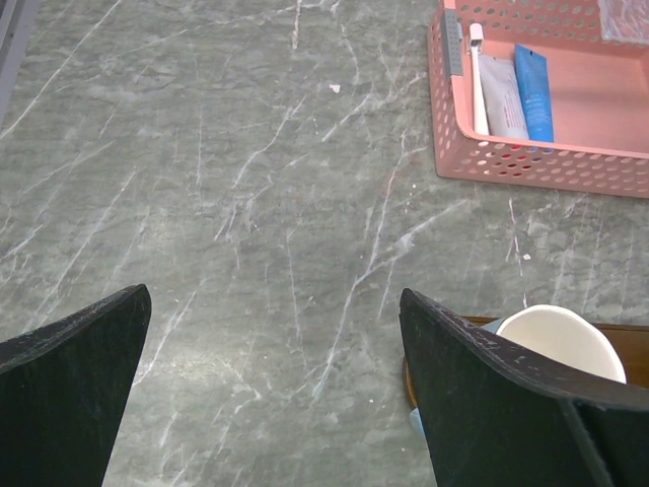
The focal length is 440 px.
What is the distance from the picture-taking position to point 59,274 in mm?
356

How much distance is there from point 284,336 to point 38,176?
26.9 centimetres

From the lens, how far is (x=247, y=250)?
0.393 meters

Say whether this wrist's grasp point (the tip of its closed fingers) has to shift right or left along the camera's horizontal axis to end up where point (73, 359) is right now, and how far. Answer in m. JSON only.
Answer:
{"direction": "left", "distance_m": 0.039}

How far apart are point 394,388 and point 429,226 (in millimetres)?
156

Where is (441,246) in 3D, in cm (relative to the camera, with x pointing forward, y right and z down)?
(42.8, 11.1, 0.3)

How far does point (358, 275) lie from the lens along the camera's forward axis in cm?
40.3

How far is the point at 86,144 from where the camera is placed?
40.1 centimetres

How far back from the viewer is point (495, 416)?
0.270ft

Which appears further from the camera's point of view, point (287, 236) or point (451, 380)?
point (287, 236)

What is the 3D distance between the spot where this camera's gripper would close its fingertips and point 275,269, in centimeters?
24.5

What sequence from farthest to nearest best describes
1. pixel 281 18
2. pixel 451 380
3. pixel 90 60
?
pixel 281 18 → pixel 90 60 → pixel 451 380

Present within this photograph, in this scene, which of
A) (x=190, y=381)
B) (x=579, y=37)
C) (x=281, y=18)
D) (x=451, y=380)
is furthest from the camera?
(x=579, y=37)

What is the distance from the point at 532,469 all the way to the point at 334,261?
0.334 meters

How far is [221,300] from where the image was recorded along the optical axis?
37.3 cm

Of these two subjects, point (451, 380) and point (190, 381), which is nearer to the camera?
point (451, 380)

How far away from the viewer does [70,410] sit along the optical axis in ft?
0.307

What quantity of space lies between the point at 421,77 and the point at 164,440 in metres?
0.442

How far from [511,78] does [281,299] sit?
353 millimetres

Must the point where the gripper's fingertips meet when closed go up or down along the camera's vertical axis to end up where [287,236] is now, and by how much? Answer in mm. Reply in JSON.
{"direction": "up", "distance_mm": 24}

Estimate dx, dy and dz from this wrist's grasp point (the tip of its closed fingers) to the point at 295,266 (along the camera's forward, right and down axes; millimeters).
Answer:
(247, -9, 2)

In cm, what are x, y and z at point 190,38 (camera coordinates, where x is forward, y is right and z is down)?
(46.3, -14.6, -22.2)

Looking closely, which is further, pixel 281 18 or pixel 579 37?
pixel 579 37

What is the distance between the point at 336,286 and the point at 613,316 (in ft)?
0.877

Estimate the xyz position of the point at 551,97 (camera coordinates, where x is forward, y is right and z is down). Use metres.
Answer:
(0.513, 0.255, -0.164)

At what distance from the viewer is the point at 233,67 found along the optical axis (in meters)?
0.460

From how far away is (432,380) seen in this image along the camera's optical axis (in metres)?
0.117
